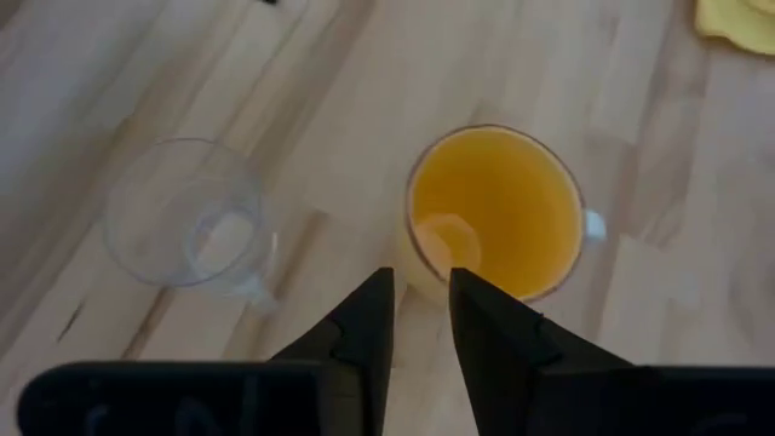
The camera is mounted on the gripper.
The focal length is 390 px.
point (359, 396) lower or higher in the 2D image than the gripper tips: lower
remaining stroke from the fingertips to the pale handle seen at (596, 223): 187 mm
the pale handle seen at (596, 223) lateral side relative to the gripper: right
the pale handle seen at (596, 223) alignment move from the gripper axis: right: 148 mm / down: 48 mm
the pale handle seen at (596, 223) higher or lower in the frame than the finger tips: higher
